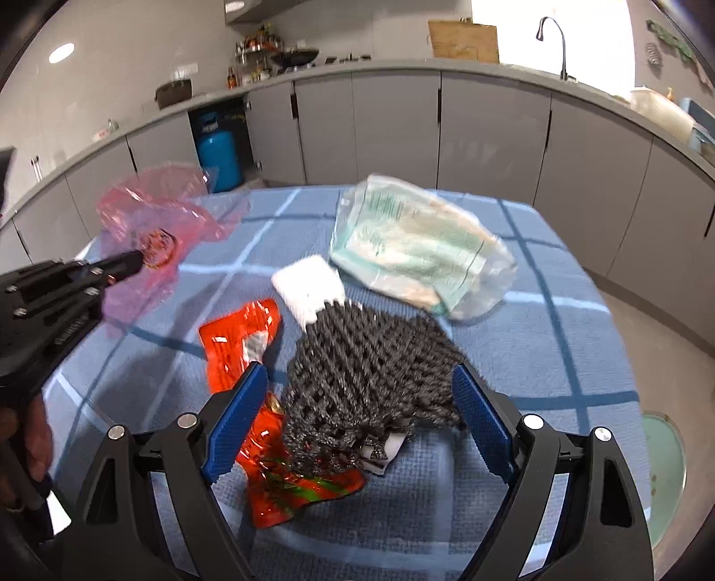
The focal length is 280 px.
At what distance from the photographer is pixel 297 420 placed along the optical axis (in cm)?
10.1

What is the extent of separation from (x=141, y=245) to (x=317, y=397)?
16.3cm

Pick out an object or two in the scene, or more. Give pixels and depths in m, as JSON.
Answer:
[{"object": "grey steel-wool scourer", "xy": [371, 367], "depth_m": 0.128}, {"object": "orange foil wrapper", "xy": [244, 340], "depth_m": 0.183}, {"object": "table", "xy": [559, 340], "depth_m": 0.182}, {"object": "white sponge", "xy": [309, 286], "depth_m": 0.220}]

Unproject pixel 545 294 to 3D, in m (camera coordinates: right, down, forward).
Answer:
(0.179, 0.000, 0.219)

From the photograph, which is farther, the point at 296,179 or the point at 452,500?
the point at 296,179

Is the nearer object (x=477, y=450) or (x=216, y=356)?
(x=477, y=450)

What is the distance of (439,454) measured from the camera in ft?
0.448

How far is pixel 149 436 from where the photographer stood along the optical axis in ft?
0.205

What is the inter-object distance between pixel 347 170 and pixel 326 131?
0.237 metres

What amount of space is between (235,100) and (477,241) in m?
1.985

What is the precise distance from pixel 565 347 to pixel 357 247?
0.200 m

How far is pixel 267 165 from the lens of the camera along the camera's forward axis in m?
1.631

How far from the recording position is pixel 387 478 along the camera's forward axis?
0.128 metres

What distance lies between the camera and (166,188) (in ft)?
0.481

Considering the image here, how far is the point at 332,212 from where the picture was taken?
339mm

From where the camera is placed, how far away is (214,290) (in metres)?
0.250

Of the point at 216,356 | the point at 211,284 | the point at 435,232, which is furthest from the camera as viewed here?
the point at 211,284

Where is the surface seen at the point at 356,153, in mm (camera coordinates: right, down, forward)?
(-5, -683, 1220)
